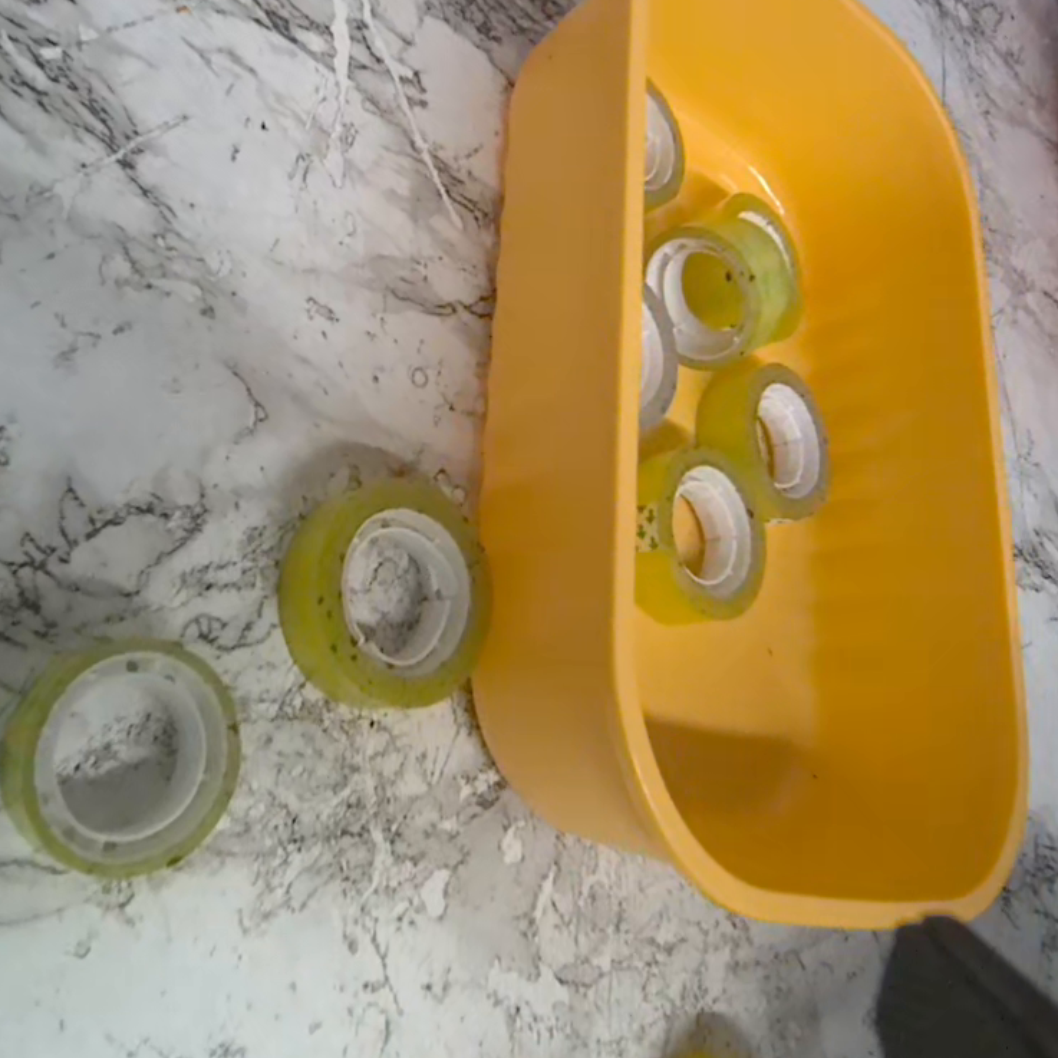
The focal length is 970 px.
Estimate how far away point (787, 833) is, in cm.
26.9
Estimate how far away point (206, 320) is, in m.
0.21
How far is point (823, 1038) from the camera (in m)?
0.29
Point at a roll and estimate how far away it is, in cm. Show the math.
Pixel: (382, 564)
Endpoints: (281, 614), (487, 579)
Apparent size = √((487 - 281)² + (614 - 579)²) = 209 px
Actual size ≈ 4.8 cm
Distance = focal length × actual size / apparent size = 970 × 4.8 / 209 = 22.3 cm
